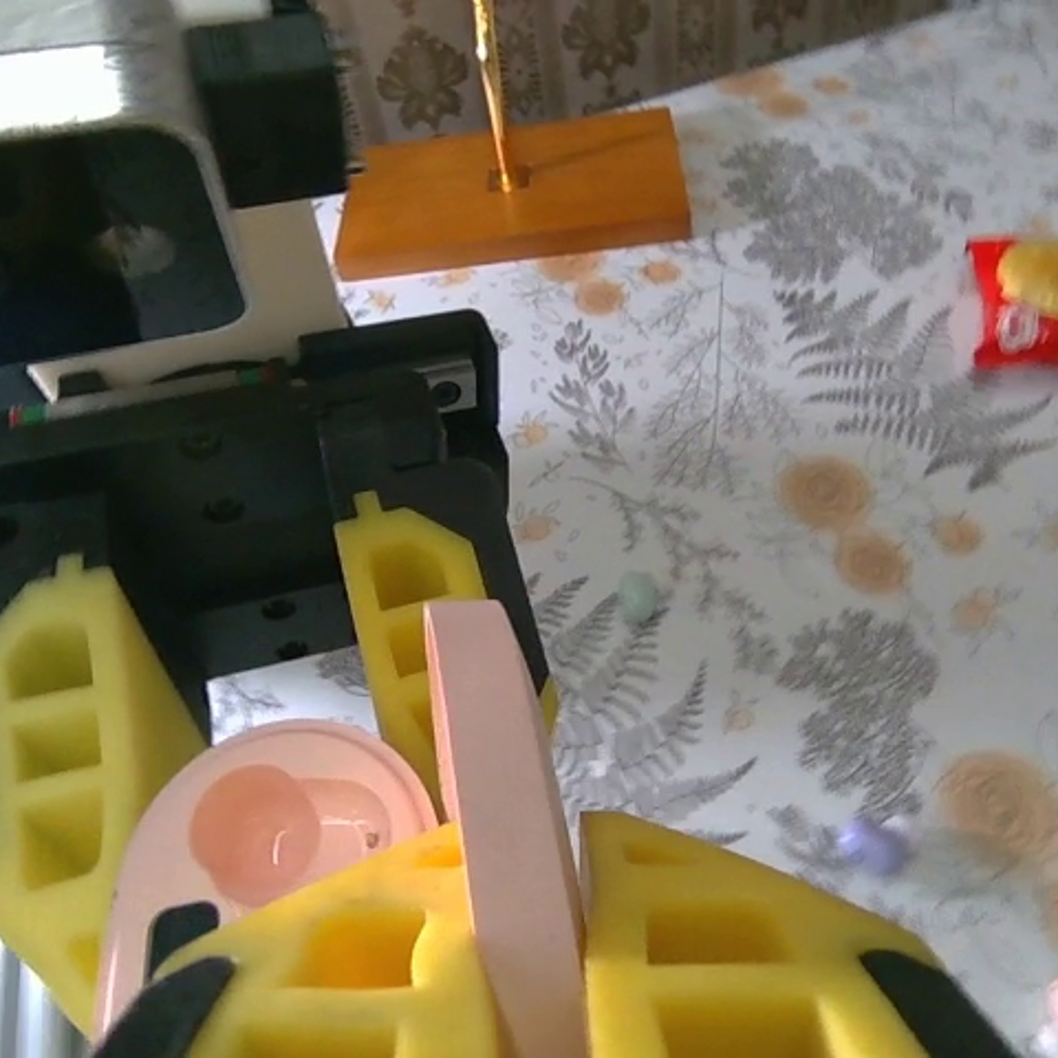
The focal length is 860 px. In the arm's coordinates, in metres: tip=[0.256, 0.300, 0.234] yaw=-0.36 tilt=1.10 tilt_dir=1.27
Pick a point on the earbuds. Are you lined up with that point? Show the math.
Earbuds: pixel (876, 843)
Spot straight below the gripper: (544, 856)
Gap right in the picture ≈ 0.088 m
Gap up in the picture ≈ 0.062 m
Picture right, in the arm's axes = (cos(yaw), sin(yaw)) = (cos(-0.36), sin(-0.36)) = (0.936, -0.352)
Picture up, in the arm's axes = (-sin(yaw), cos(yaw)) = (0.352, 0.936)
Move = gap right × picture right + gap up × picture up = 0.088 × (0.936, -0.352) + 0.062 × (0.352, 0.936) = (0.104, 0.027) m
Target = tip + move = (0.256, 0.300) + (0.104, 0.027) = (0.360, 0.327) m
Distance to move = √(0.104² + 0.027²) = 0.107 m
Lined up (within 0.02 m)? 0.107 ≥ 0.02, so no
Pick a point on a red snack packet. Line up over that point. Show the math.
Red snack packet: pixel (1054, 298)
Spot straight below the gripper: (544, 856)
Gap right in the picture ≈ 0.223 m
Gap up in the picture ≈ 0.298 m
Picture right, in the arm's axes = (cos(yaw), sin(yaw)) = (cos(-0.36), sin(-0.36)) = (0.936, -0.352)
Picture up, in the arm's axes = (-sin(yaw), cos(yaw)) = (0.352, 0.936)
Move = gap right × picture right + gap up × picture up = 0.223 × (0.936, -0.352) + 0.298 × (0.352, 0.936) = (0.314, 0.200) m
Target = tip + move = (0.256, 0.300) + (0.314, 0.200) = (0.570, 0.500) m
Distance to move = √(0.314² + 0.200²) = 0.372 m
Lined up already (within 0.02 m)? 0.372 ≥ 0.02, so no
